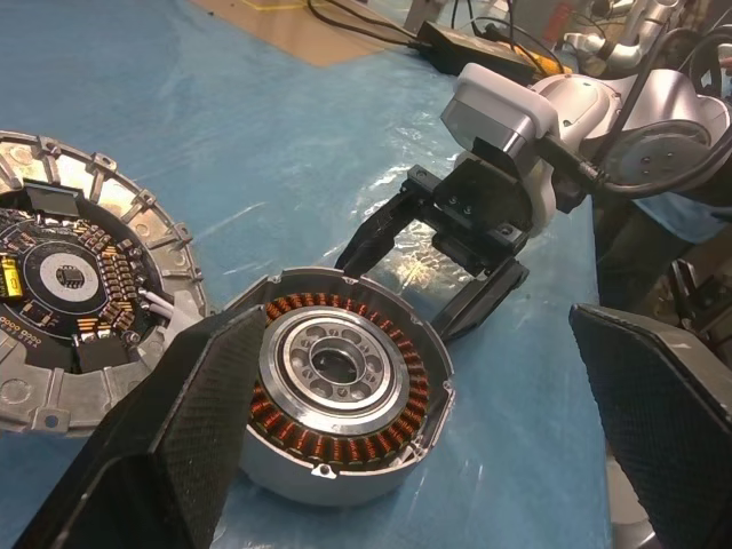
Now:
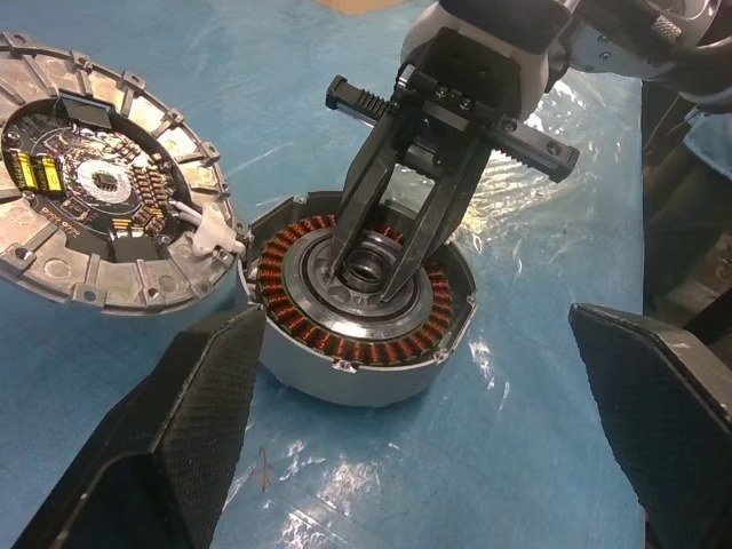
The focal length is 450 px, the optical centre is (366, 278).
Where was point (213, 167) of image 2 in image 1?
[185, 249]
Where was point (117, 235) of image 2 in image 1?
[82, 337]
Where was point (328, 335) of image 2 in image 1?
[306, 432]
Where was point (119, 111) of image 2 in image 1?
[88, 197]
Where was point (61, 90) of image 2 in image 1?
[25, 180]
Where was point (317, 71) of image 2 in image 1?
[286, 124]
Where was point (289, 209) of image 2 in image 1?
[263, 290]
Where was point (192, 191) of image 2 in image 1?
[163, 279]
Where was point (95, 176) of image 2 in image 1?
[59, 273]
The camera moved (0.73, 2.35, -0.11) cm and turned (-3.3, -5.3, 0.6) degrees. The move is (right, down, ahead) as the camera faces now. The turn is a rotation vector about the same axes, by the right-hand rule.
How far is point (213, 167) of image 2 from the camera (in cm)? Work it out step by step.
Same point in image 1: (185, 249)
Lens distortion: small
Corrected for the turn = (185, 249) rotated by (3.3, 5.3, -0.6) degrees = (231, 226)
Parallax in y = 226 - 167 = 59 px
Pixels from centre = 226 - 278 = -52 px
Depth = (focal length * move down - pixels from centre * move ahead) / parallax = (450 * 2.35 - (-52) * (-0.11)) / 59 = (1057.5 - 5.72) / 59 = 1051.78 / 59 = 17.8 cm
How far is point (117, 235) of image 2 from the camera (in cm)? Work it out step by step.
Same point in image 1: (82, 337)
Lens distortion: small
Corrected for the turn = (82, 337) rotated by (3.3, 5.3, -0.6) degrees = (139, 311)
Parallax in y = 311 - 235 = 76 px
Pixels from centre = 311 - 278 = 33 px
Depth = (focal length * move down - pixels from centre * move ahead) / parallax = (450 * 2.35 - 33 * (-0.11)) / 76 = (1057.5 - (-3.63)) / 76 = 1061.13 / 76 = 14.0 cm
